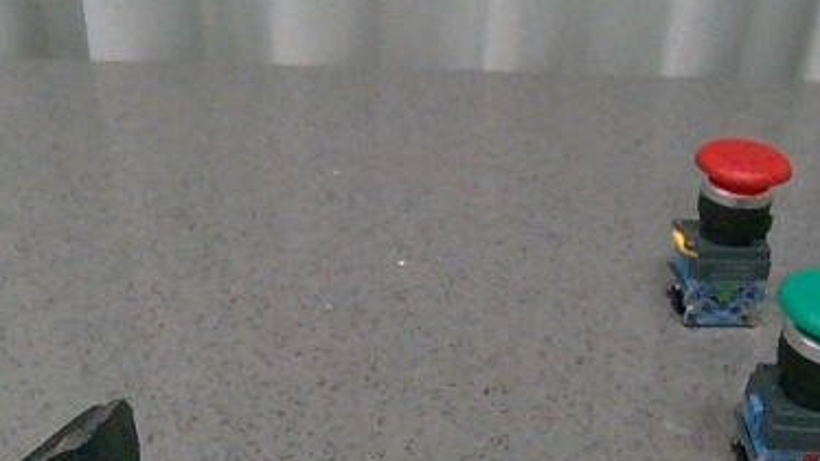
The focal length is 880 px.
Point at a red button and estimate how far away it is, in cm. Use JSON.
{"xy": [742, 167], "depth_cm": 34.8}
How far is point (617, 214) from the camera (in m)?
0.478
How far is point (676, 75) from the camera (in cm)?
68.6
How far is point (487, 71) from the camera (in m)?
0.688
